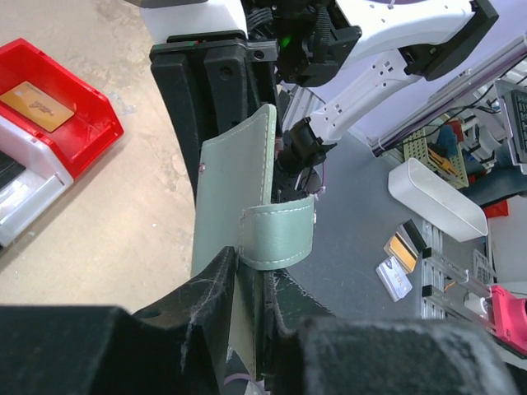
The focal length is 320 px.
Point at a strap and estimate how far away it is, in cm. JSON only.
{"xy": [275, 230], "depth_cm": 11.7}
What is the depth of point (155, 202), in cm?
54.8
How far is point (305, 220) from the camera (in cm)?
12.3
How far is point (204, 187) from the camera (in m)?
0.189
